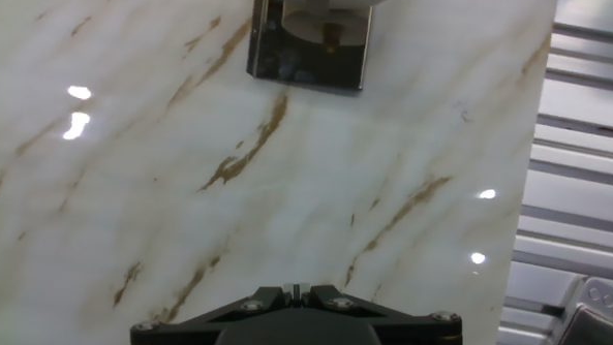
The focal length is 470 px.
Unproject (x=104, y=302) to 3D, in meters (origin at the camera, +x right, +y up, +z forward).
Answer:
(-0.176, -0.113, 0.412)

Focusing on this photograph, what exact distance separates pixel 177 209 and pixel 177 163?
0.040 m

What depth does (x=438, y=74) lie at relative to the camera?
0.404 meters

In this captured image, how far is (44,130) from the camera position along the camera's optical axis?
412 mm

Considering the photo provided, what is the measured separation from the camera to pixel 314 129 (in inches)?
16.03

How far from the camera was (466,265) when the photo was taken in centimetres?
40.4

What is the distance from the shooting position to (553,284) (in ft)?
1.326

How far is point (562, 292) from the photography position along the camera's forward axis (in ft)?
1.326

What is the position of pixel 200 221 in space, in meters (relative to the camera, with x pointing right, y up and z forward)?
(-0.093, -0.043, 0.410)

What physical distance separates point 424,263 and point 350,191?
0.290 feet

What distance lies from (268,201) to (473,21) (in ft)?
0.777

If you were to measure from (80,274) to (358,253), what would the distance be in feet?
0.801

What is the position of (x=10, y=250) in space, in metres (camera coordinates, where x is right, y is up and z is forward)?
(-0.261, -0.069, 0.414)

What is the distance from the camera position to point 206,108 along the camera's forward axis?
409 millimetres

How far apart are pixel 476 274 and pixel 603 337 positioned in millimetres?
111

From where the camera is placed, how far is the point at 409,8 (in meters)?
0.404

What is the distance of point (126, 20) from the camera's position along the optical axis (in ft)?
1.346

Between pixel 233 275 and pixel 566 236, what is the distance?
289mm
